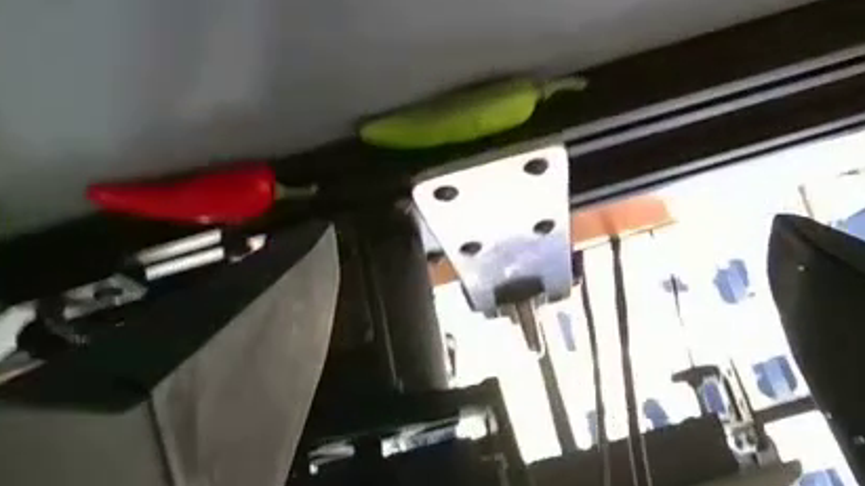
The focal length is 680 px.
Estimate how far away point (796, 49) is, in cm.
21.6
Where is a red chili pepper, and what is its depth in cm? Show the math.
Position in the image: (222, 196)
Edge pixels: (110, 210), (287, 188)
Apparent size = √((287 − 110)² + (210 − 188)²) = 178 px
True size ≈ 5.4 cm
Depth = focal length × true size / apparent size = 680 × 5.4 / 178 = 20.6 cm
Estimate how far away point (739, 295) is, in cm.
266.5
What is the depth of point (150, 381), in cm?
6.0
